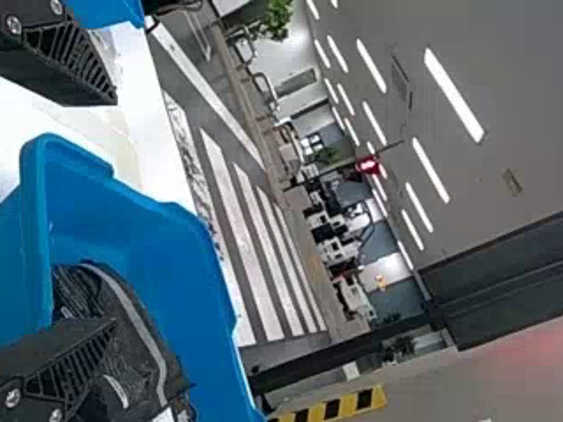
How much distance lies between the surface at 539,264 and the surface at 551,192, point to point? Report lengths in m.
=> 2.52 meters
Quick check: how far is the surface at 551,101 from the surface at 266,192? Report lengths in m.
=> 4.03 meters
dist the surface at 138,305 to the surface at 560,27? Report lengths in m.
=> 3.24 meters
